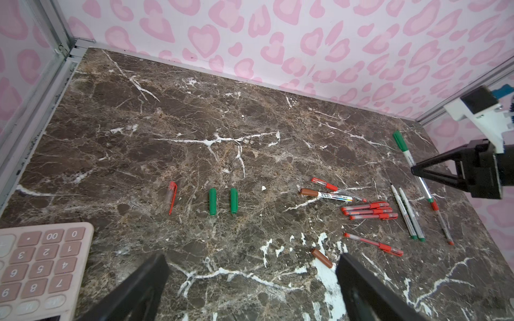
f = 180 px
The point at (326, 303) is 0.0 cm above the table.
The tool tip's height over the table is 21.7 cm.
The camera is 31.8 cm above the table.
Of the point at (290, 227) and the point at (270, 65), the point at (290, 227) is lower.
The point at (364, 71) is 9.6 cm above the table.
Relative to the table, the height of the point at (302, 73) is 4.1 cm.
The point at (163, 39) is 3.0 cm above the table.
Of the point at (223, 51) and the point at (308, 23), the point at (223, 51) is lower.
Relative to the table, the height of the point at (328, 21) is 17.1 cm.
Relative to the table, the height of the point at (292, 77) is 2.2 cm.
